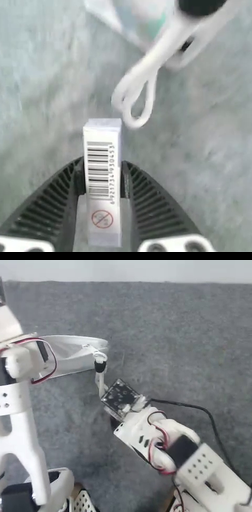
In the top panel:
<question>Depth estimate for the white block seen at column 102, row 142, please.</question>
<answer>0.117 meters</answer>
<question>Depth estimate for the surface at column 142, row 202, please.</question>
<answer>0.098 meters</answer>
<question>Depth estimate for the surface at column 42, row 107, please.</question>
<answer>0.223 meters</answer>
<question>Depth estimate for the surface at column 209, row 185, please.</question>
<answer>0.224 meters</answer>
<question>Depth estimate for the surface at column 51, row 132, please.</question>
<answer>0.217 meters</answer>
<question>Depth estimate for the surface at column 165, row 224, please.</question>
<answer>0.085 meters</answer>
